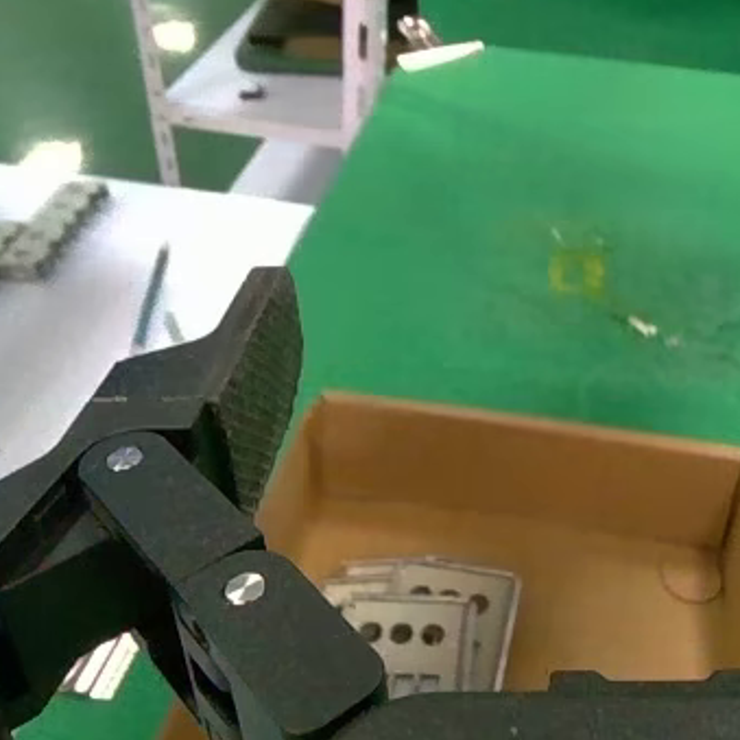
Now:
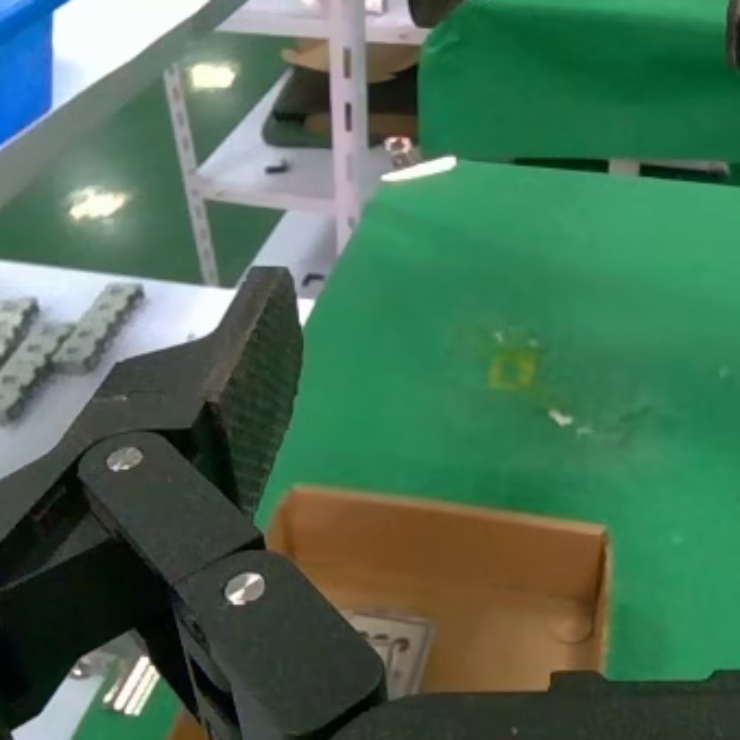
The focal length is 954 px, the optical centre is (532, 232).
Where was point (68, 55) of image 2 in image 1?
out of view
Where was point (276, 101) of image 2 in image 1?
[250, 24]
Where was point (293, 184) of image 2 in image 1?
[271, 110]
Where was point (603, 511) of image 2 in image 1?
[714, 431]
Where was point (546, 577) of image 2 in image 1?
[660, 514]
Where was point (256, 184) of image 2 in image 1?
[229, 109]
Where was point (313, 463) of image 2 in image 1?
[346, 370]
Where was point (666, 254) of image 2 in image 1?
out of view
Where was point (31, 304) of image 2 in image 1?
out of view
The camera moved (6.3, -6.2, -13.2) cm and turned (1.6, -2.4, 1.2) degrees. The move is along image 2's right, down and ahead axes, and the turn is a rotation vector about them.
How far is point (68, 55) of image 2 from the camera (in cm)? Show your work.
In image 1: out of view, so can't triangulate
Depth ≈ 42.3 cm
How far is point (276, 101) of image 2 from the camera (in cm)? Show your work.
In image 1: (250, 24)
Lens distortion: small
Corrected for the turn = (250, 24) rotated by (-1.6, 2.4, -1.2) degrees = (290, 59)
Shift in y = 59 − 101 = -42 px
Pixels from centre = 59 − 232 = -173 px
Depth = (focal length × move down − pixels from centre × move ahead) ÷ shift = (954 × (-6.2) − (-173) × (-13.2)) ÷ (-42) = (-5914.8 − 2283.6) ÷ (-42) = -8198.4 ÷ (-42) = 195.2 cm
